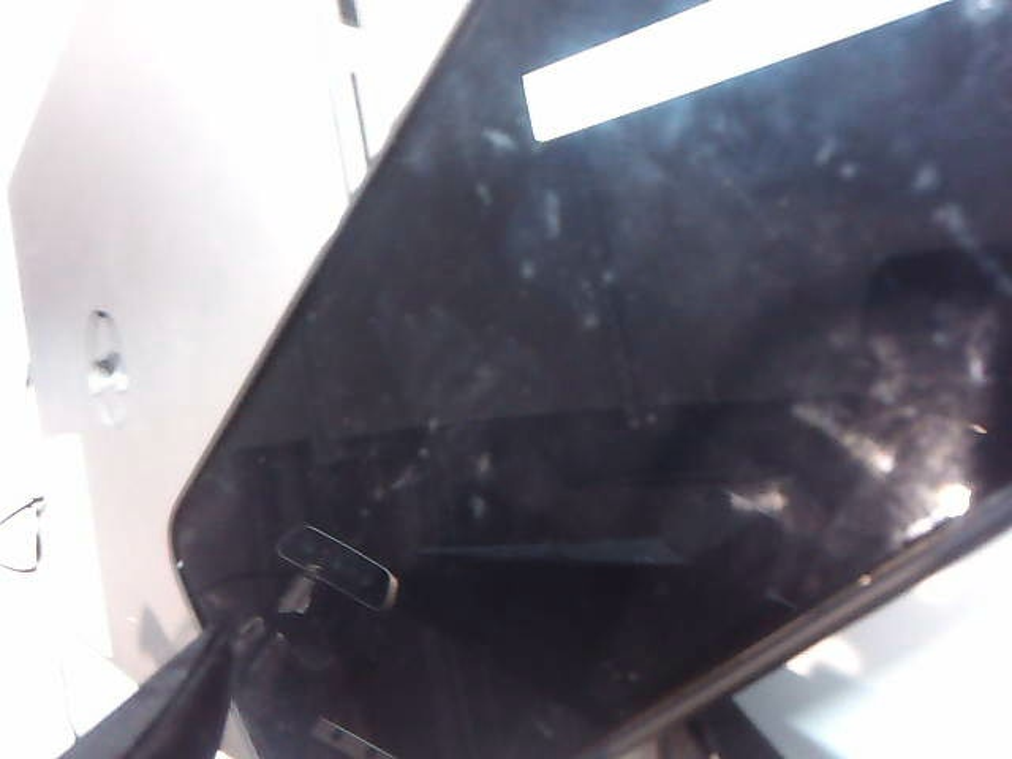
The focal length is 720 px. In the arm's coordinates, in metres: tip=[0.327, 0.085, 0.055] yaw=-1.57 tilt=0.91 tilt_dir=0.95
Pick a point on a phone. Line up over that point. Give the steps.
Phone: pixel (620, 402)
Where the gripper would land: (461, 651)
Gap right in the picture ≈ 0.024 m
Gap up in the picture ≈ 0.036 m
Picture right, in the arm's axes = (cos(yaw), sin(yaw)) = (cos(-1.57), sin(-1.57)) = (0.001, -1.000)
Picture up, in the arm's axes = (-sin(yaw), cos(yaw)) = (1.000, 0.001)
Move = gap right × picture right + gap up × picture up = 0.024 × (0.001, -1.000) + 0.036 × (1.000, 0.001) = (0.036, -0.024) m
Goal = tip + move = (0.327, 0.085) + (0.036, -0.024) = (0.363, 0.061) m
Length of the move = √(0.036² + (-0.024)²) = 0.043 m
Lined up to begin with (within 0.02 m)? 0.043 ≥ 0.02, so no
